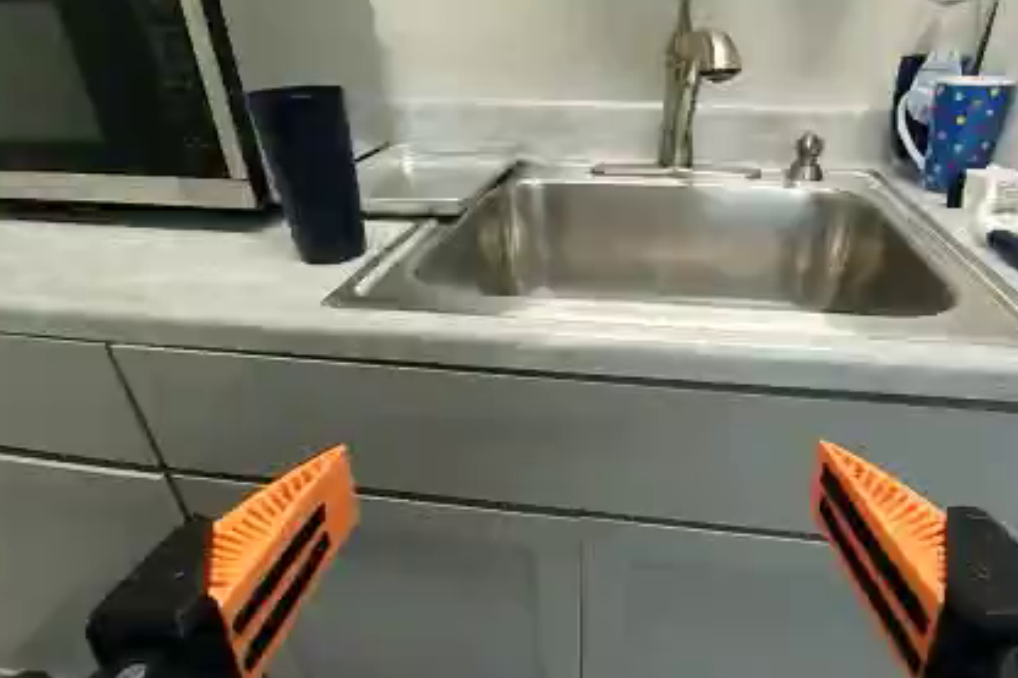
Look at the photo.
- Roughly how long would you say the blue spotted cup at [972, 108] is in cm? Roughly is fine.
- I'd say 12 cm.
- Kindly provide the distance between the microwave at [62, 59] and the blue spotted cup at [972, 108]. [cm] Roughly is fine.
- Just about 104 cm.
